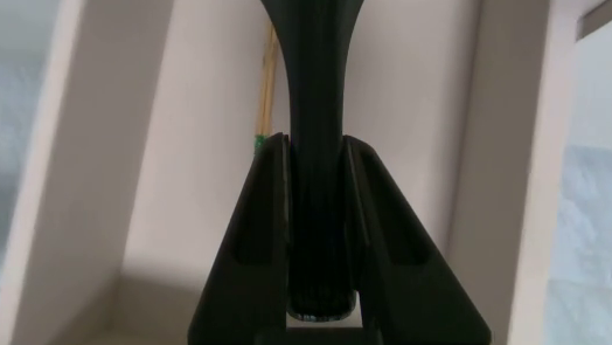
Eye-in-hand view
- Between the chopsticks located at <263, 95> and the drawer located at <67, 183>, which is at greater depth? Answer in JSON.
- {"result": "chopsticks"}
- For this image, is the camera closer to pixel <453, 96> or not, when compared with pixel <109, 64>? Answer in JSON.
- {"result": false}
- Does pixel <103, 219> sit beyond the 26 cm mark from the camera? Answer in JSON.
- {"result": true}
- Determine whether pixel <103, 2> is positioned farther from the camera than pixel <256, 89>. Answer in JSON.
- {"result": false}
- How far does pixel <179, 161> lie from the point of view of this shot (cm)? Answer in JSON.
- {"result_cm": 42.0}
